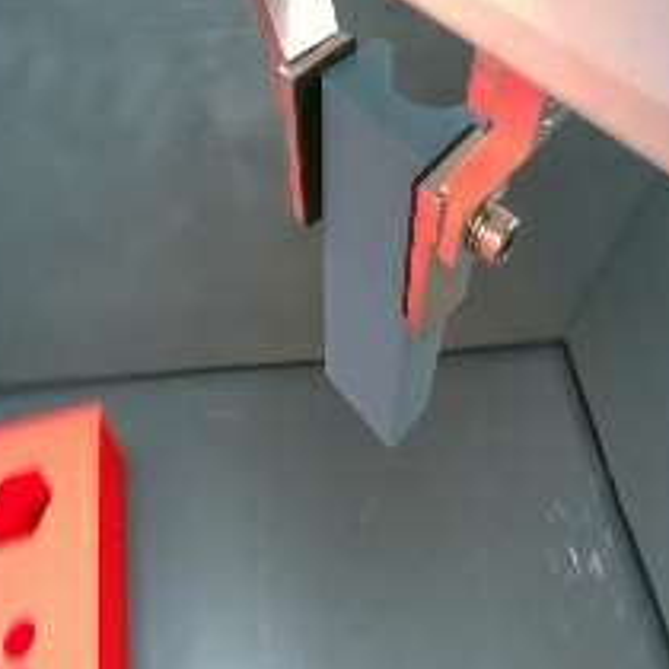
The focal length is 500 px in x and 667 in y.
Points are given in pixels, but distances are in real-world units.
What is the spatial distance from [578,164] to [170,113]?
303mm

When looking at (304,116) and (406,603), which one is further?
(406,603)

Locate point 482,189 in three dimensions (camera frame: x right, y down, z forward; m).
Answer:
(0.031, -0.023, 0.103)

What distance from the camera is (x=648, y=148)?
0.06 metres

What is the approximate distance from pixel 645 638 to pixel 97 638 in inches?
12.68

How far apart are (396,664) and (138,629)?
0.16 m

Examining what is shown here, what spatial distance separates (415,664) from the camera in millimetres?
295

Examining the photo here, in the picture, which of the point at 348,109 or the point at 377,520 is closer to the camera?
the point at 348,109

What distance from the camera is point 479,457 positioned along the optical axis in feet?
1.18

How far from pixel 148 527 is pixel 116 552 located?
0.095ft

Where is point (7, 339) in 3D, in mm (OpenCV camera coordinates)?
(-234, 3, 362)

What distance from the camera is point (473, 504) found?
342 millimetres

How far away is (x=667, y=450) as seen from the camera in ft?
1.06

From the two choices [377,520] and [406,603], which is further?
[377,520]

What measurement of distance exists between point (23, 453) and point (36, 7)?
0.22m

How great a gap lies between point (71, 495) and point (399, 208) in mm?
248

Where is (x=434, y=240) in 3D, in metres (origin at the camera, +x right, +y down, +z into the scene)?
(0.023, -0.016, 0.114)

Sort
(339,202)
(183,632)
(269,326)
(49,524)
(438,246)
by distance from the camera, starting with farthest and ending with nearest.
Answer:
(269,326) > (183,632) > (49,524) > (339,202) > (438,246)

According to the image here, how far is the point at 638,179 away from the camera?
38.2 centimetres

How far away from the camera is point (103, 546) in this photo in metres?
0.28

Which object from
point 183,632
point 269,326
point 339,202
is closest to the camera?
point 339,202

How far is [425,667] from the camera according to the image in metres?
0.29

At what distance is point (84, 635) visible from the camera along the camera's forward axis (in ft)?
0.83
